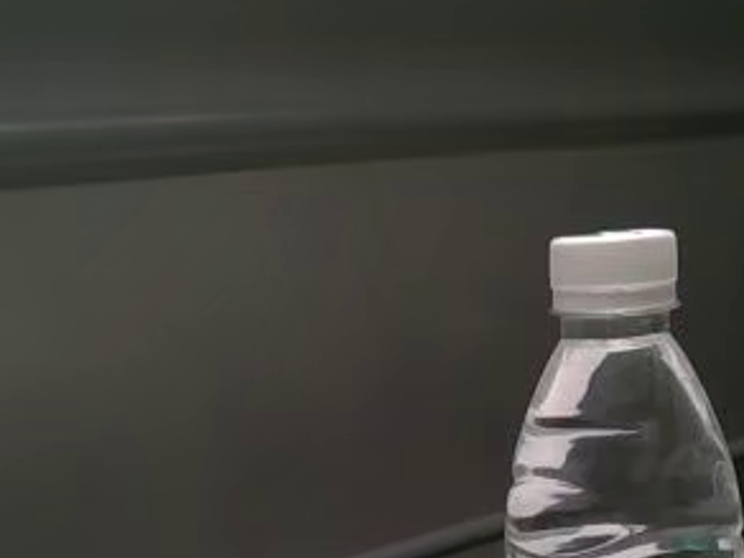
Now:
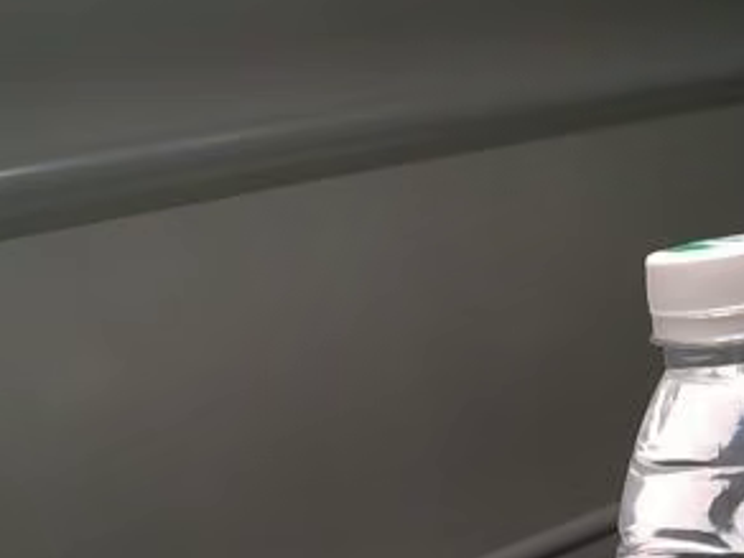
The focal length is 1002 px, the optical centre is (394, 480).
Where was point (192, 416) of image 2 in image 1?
[131, 385]
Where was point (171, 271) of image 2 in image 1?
[123, 243]
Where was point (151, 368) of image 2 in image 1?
[95, 334]
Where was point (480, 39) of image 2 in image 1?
[437, 52]
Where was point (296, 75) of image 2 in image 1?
[259, 67]
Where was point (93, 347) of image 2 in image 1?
[39, 309]
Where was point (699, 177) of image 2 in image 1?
[632, 204]
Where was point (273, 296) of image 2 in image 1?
[220, 277]
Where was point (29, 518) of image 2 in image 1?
out of view
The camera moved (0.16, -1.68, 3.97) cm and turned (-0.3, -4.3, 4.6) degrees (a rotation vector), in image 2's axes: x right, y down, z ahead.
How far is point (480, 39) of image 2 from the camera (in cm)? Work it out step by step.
Match in image 1: (437, 52)
Lens distortion: small
With the camera's turn undone = (437, 52) rotated by (0.3, 4.3, -4.6) degrees = (478, 39)
Shift in x = 478 - 480 = -2 px, too small to triangulate
Estimated depth ≈ 96.3 cm
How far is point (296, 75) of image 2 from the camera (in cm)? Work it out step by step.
Match in image 1: (259, 67)
Lens distortion: small
With the camera's turn undone = (259, 67) rotated by (0.3, 4.3, -4.6) degrees = (302, 73)
Shift in x = 302 - 296 = 6 px, too small to triangulate
Estimated depth ≈ 87.5 cm
